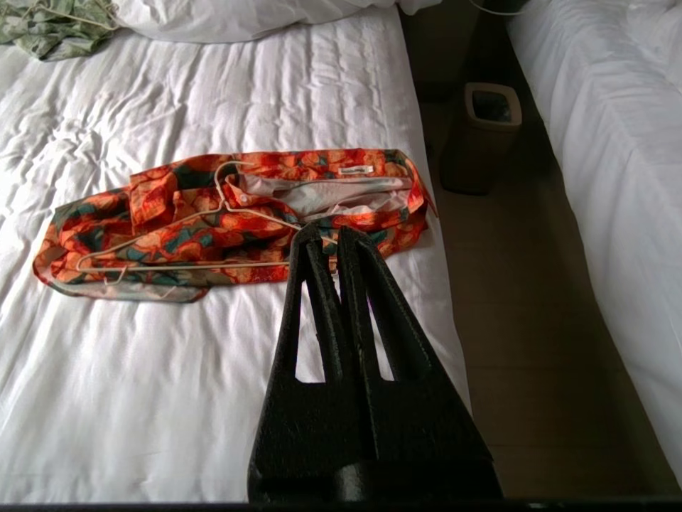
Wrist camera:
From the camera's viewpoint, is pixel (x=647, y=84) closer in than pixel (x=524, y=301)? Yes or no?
Yes.
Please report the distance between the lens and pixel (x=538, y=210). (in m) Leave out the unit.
1.663
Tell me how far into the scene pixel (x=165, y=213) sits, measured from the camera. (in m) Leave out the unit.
0.664
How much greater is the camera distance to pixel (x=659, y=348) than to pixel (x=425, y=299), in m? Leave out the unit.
0.237
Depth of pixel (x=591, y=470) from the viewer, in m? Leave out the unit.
1.131
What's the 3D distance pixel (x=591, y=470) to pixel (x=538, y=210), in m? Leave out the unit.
0.858
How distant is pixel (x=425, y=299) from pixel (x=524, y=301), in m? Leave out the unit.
0.871
